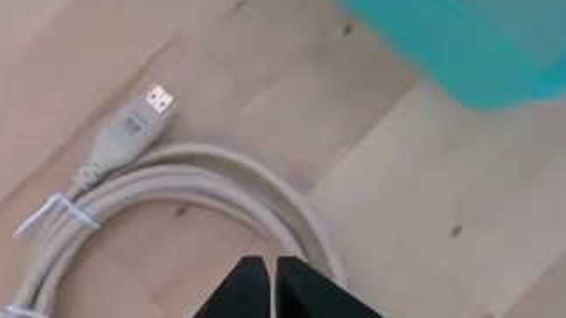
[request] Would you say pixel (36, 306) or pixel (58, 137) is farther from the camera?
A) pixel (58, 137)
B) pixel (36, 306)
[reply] A
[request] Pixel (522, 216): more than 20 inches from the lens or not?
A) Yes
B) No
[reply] B
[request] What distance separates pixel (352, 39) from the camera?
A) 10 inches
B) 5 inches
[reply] A
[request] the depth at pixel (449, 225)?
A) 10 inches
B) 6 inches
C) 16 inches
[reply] A
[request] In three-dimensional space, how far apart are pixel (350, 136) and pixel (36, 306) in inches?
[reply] 6 inches
